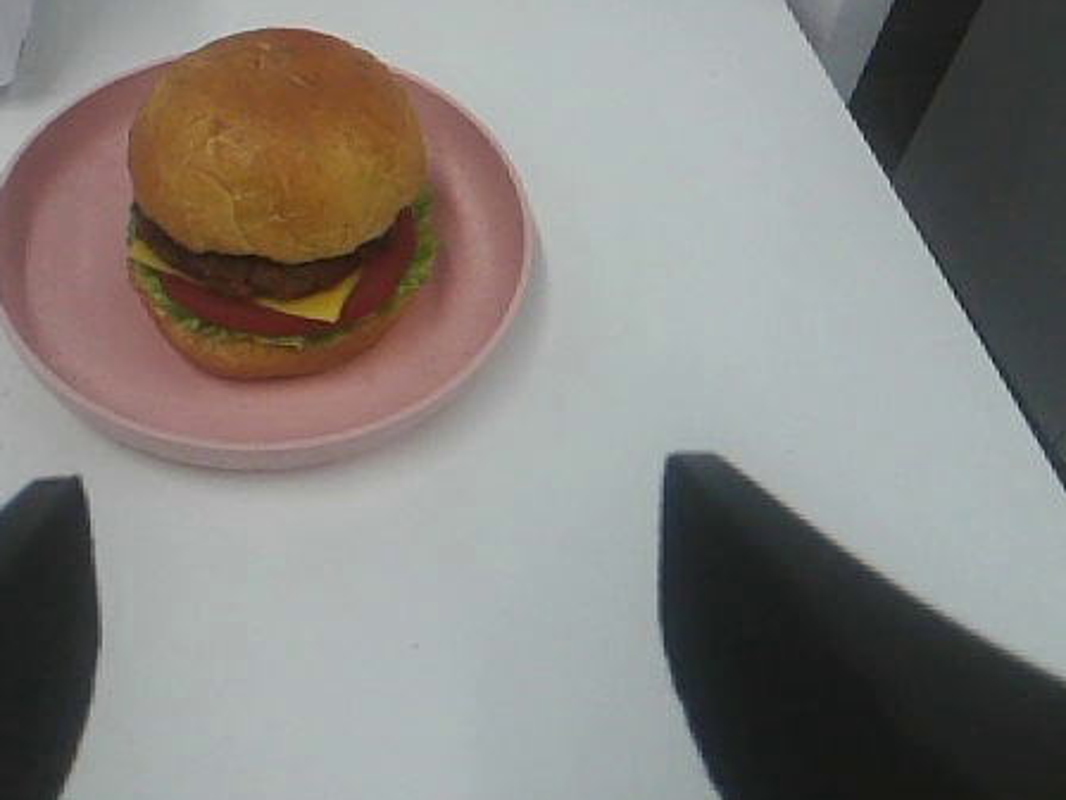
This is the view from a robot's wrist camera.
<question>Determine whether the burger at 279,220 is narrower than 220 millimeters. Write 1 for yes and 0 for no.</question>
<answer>1</answer>
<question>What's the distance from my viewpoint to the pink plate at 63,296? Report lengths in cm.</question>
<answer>44.3 centimeters</answer>
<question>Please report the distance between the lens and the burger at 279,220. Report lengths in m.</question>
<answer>0.377 meters</answer>
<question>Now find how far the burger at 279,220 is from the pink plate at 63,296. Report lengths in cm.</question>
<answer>11.1 centimeters</answer>
